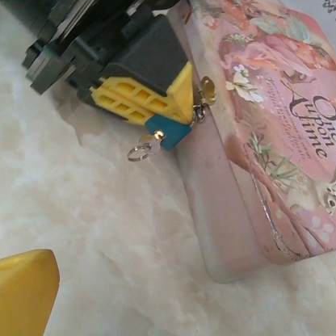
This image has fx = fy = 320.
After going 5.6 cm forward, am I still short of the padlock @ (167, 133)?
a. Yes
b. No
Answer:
a
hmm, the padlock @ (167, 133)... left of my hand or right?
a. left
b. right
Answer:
a
